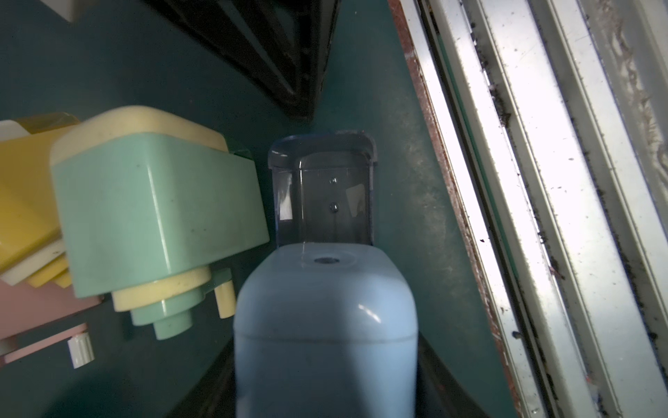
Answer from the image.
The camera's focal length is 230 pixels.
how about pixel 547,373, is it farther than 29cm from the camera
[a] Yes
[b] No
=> b
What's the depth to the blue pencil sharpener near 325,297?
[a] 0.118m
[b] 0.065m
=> b
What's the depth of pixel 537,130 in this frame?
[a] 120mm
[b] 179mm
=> a
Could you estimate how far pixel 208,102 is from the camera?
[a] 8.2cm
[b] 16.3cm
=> b
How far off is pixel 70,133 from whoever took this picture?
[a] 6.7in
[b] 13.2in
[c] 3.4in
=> c
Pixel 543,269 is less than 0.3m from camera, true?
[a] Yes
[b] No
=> a
